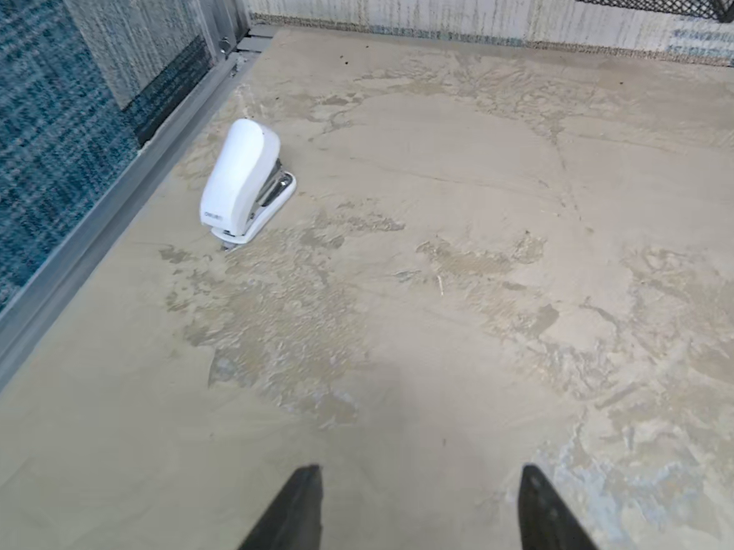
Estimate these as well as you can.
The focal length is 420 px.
Q1. Which one is farther, camera-wise: the white stapler at (242, 180) or the surface at (88, 131)?
A1. The surface at (88, 131)

Q2. Which one is farther, camera-wise: the surface at (355, 87) or the surface at (277, 442)?
A2. The surface at (355, 87)

Q3. Which one is farther, camera-wise: the surface at (620, 473) or the surface at (105, 163)?
A3. The surface at (105, 163)

Q4. Which one is farther, camera-wise: the surface at (361, 454) or the surface at (391, 323)?
A4. The surface at (391, 323)

Q5. Q: distance between the white stapler at (242, 180) and the surface at (88, 131)?
A5. Roughly 183 mm

Q6. In three-dimensional space, how far apart are the surface at (105, 163) and the surface at (620, 473)?
A6. Roughly 391 mm

